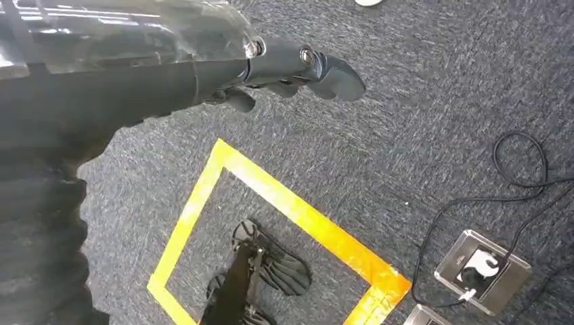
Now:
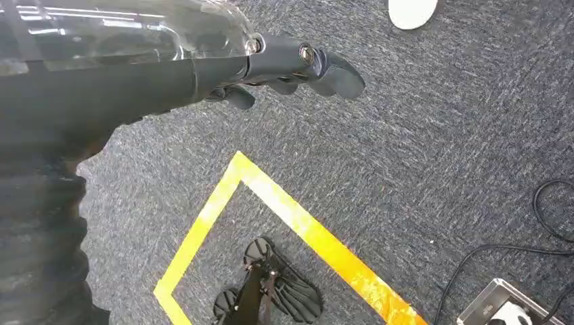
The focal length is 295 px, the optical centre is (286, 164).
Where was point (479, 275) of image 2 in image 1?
[451, 229]
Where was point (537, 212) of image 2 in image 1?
[497, 164]
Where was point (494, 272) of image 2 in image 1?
[464, 224]
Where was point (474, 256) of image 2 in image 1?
[445, 212]
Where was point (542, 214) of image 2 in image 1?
[501, 165]
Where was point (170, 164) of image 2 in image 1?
[153, 159]
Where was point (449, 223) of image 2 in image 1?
[421, 184]
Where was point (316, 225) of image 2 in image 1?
[298, 201]
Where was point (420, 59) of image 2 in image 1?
[382, 33]
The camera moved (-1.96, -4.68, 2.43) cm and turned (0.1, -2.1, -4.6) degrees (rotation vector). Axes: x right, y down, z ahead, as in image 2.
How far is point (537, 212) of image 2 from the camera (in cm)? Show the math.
In image 1: (497, 164)
Lens distortion: small
Without the rotation = (497, 164) rotated by (-0.1, 2.1, 4.6) degrees = (513, 182)
Parallax in y = 182 − 212 = -30 px
Pixels from centre = 182 − 164 = 18 px
Depth = (focal length × move down − pixels from centre × move ahead) / parallax = (295 × (-4.68) − 18 × 2.43) / (-30) = (-1380.6 − 43.74) / (-30) = -1424.34 / (-30) = 47.5 cm
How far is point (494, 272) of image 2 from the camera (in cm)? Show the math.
In image 1: (464, 224)
Lens distortion: small
Without the rotation = (464, 224) rotated by (-0.1, 2.1, 4.6) degrees = (474, 241)
Parallax in y = 241 − 272 = -31 px
Pixels from centre = 241 − 164 = 77 px
Depth = (focal length × move down − pixels from centre × move ahead) / parallax = (295 × (-4.68) − 77 × 2.43) / (-31) = (-1380.6 − 187.11) / (-31) = -1567.71 / (-31) = 50.6 cm
